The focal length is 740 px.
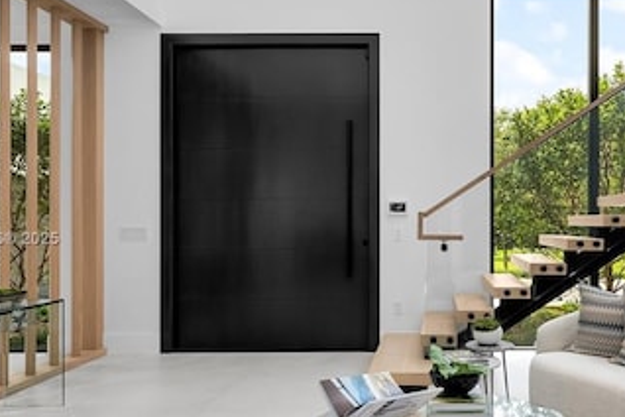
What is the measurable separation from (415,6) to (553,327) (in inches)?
138

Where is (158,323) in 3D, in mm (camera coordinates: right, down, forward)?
(-1339, 1031, 6845)

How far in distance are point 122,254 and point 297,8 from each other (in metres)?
2.69

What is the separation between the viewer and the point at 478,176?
6438mm

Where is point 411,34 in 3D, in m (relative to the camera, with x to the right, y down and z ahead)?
(0.90, -1.56, 6.62)

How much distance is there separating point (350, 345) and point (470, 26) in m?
3.06

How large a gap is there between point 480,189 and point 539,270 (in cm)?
88

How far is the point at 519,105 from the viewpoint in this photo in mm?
6525

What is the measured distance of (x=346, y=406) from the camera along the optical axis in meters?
2.68

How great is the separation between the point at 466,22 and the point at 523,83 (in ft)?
2.46

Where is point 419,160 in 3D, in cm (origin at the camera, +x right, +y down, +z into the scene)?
(97, -43, 656)

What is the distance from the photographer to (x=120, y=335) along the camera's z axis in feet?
22.6

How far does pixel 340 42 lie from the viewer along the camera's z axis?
6700 millimetres

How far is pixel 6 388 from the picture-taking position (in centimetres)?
543

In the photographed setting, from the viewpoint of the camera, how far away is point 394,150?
6.60 meters

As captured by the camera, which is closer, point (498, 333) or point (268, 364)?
point (498, 333)

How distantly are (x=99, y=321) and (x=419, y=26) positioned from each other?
3849mm

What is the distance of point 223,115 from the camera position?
22.7 feet

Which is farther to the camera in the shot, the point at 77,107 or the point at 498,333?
the point at 77,107

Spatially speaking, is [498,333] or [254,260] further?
[254,260]

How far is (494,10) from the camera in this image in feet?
21.7
